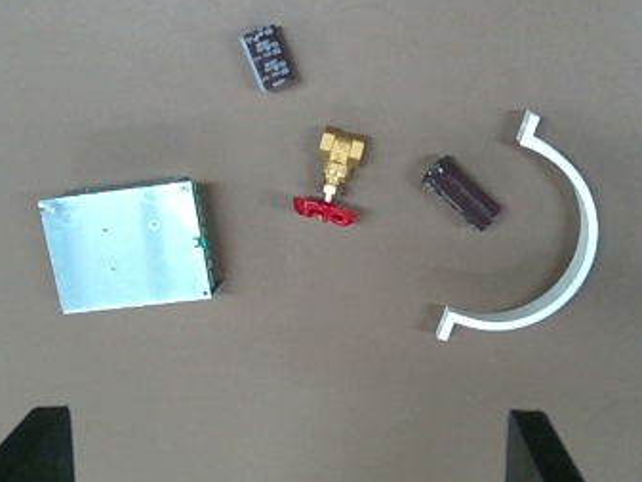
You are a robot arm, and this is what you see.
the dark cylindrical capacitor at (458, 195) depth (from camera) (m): 0.581
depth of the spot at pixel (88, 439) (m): 0.698
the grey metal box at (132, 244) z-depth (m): 0.605
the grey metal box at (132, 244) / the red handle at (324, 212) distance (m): 0.160
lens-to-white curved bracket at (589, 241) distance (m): 0.581
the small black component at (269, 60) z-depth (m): 0.566
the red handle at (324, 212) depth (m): 0.581
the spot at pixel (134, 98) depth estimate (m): 0.606
